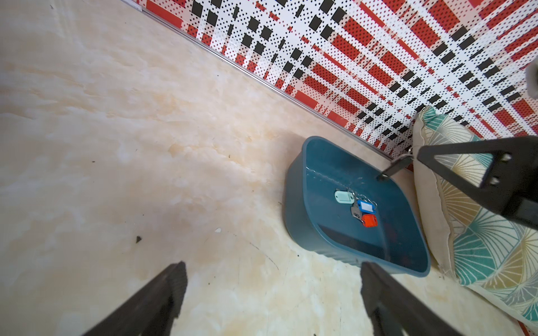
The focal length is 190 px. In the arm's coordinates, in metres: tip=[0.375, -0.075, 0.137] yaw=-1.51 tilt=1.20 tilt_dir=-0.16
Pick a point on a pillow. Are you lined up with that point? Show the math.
Pillow: at (484, 249)
Spot straight below the gripper: (206, 298)
Error right in the image ≈ 0.407 m
Error up in the image ≈ 0.072 m
Image right, in the arm's axes = (cos(yaw), sin(yaw)) = (cos(-1.51), sin(-1.51)) = (0.061, -0.998)
Image up, in the arm's axes = (-sin(yaw), cos(yaw)) = (0.998, 0.061)
Move = error right × image right + error up × image up = 0.407 × (0.061, -0.998) + 0.072 × (0.998, 0.061) = (0.097, -0.402) m
Target = tip + move = (0.375, -0.075) + (0.097, -0.402) = (0.472, -0.477) m
Length of the move = √(0.097² + (-0.402)²) = 0.414 m
Lined up (within 0.02 m)? 0.414 ≥ 0.02, so no
